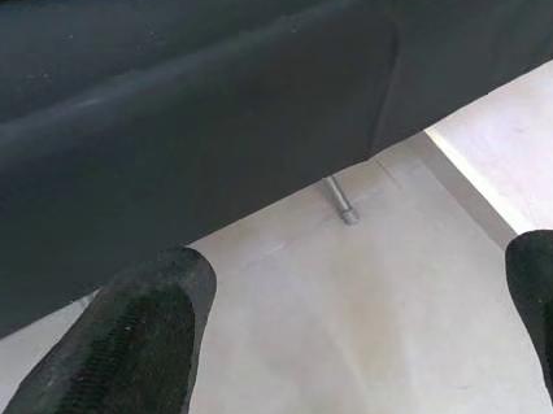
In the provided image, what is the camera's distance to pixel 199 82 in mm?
240

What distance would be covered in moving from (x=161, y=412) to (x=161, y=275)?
0.069 feet

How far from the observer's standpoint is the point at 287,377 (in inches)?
32.78

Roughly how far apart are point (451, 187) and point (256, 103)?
765mm

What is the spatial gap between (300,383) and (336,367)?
62mm

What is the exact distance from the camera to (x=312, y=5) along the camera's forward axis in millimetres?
244

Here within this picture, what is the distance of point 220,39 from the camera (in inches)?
9.22

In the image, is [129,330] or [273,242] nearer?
[129,330]

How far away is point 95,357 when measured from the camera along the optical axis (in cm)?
6.9

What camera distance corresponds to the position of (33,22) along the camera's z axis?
0.746 ft

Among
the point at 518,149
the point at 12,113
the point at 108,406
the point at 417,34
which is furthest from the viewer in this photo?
the point at 518,149

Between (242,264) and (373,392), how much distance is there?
298 millimetres

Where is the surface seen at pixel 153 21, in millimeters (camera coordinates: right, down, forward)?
(-53, -80, 232)

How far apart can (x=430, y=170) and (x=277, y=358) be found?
1.492ft

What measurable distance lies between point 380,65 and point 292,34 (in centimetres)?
7.1

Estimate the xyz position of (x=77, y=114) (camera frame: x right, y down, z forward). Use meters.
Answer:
(-0.082, -0.038, 0.225)

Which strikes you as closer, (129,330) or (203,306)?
(129,330)

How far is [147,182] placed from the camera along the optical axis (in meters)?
0.27

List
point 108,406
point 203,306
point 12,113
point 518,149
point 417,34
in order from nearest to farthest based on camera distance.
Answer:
point 108,406 → point 203,306 → point 12,113 → point 417,34 → point 518,149

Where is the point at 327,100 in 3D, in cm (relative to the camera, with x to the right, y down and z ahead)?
(2.9, -6.0, 29.8)

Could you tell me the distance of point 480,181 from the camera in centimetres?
89.7

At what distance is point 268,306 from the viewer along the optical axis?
2.881 ft
